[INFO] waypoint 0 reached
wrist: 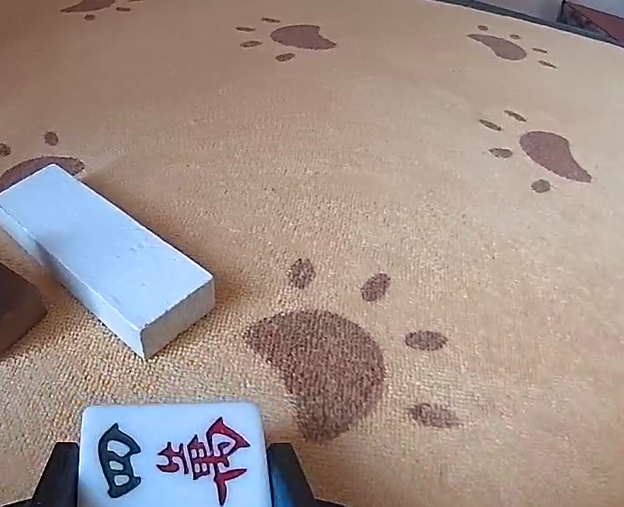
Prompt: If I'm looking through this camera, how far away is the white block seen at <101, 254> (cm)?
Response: 16.5 centimetres

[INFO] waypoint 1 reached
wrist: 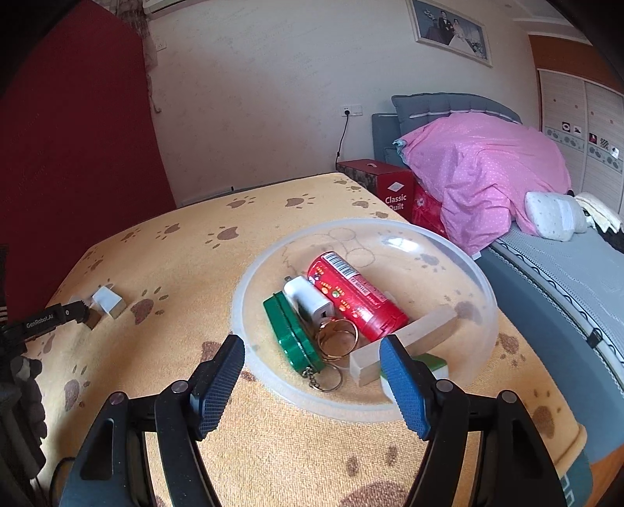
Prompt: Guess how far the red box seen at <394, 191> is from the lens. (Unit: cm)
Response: 128.4 centimetres

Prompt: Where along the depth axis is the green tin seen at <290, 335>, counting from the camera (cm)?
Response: 15.1 centimetres

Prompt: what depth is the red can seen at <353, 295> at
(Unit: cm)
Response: 17.8 centimetres

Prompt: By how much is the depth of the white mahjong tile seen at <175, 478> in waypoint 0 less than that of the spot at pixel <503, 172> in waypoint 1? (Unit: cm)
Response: 65.3 centimetres

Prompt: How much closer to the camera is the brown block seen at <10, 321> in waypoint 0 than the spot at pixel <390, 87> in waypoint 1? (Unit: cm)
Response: 121.3 centimetres

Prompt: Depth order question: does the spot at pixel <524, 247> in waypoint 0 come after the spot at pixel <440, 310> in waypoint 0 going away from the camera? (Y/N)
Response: Y

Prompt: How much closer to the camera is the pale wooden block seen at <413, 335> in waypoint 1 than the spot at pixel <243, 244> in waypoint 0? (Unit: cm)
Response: 4.4 centimetres

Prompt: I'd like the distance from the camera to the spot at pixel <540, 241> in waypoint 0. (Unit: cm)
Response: 21.4 centimetres

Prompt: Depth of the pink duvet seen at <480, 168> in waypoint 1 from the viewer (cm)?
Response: 81.1 centimetres

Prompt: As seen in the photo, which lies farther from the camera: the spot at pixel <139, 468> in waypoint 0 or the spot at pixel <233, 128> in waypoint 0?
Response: The spot at pixel <233, 128> in waypoint 0

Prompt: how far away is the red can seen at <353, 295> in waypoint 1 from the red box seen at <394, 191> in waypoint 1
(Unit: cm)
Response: 129.0 centimetres

